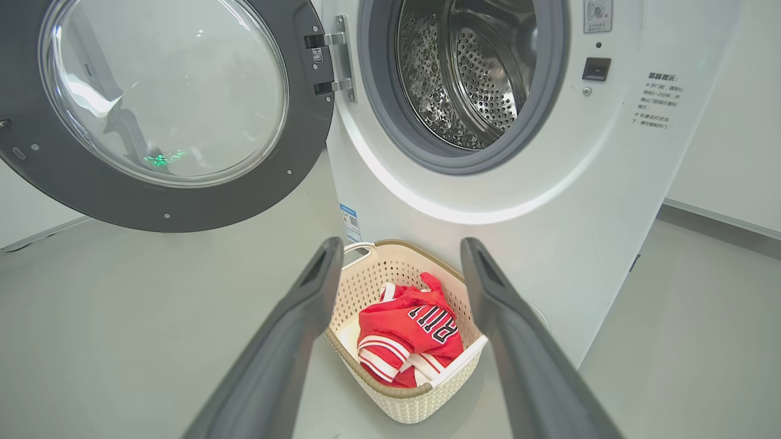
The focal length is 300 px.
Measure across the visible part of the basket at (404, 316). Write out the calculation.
Real size ≈ 23.9 cm
Opposite edges: (348, 367), (456, 271)
Size in the image = √((456 - 348)² + (367 - 271)²) = 144 px
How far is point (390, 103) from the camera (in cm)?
51.9
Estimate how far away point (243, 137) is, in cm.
47.7
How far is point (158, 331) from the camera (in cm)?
66.6
